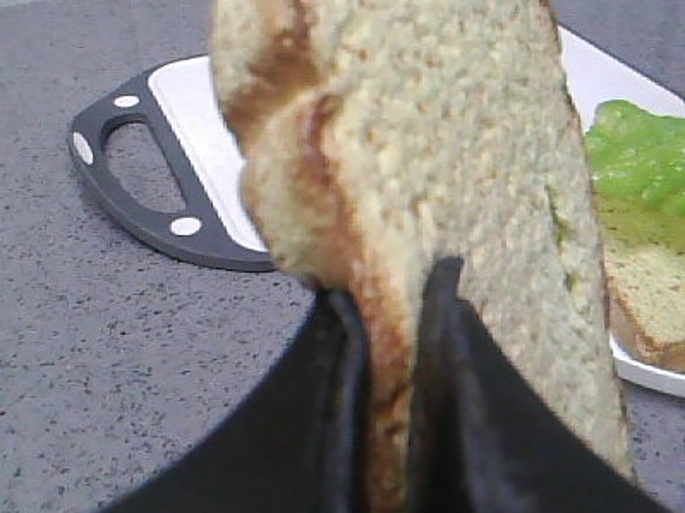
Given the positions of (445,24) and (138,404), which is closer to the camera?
(445,24)

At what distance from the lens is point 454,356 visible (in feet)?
0.32

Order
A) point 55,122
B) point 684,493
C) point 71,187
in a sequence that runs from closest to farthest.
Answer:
1. point 684,493
2. point 71,187
3. point 55,122

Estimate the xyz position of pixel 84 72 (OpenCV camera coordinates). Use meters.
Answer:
(-0.178, -0.128, 0.590)

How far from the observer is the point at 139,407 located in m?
0.35

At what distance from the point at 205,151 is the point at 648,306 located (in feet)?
0.86

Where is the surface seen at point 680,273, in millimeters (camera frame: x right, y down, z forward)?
(148, 8, 365)

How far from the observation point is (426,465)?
99 millimetres

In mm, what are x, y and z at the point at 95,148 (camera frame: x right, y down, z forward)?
(-137, -61, 476)

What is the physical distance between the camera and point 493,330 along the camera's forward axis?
13.3 cm

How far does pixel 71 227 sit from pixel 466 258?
0.36 metres

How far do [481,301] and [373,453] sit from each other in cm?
3.2

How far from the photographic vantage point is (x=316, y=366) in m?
0.10

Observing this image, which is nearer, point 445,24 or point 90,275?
point 445,24

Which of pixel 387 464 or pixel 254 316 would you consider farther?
pixel 254 316

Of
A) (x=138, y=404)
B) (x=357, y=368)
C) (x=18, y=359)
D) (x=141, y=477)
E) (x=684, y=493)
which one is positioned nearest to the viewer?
(x=357, y=368)

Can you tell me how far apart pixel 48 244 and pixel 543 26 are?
0.34m

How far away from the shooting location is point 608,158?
0.39m

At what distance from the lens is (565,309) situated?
6.07 inches

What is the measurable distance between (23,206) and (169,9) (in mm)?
274

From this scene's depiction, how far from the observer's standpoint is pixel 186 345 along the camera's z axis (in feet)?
1.25

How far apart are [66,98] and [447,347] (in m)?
0.51

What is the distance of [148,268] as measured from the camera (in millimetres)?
421
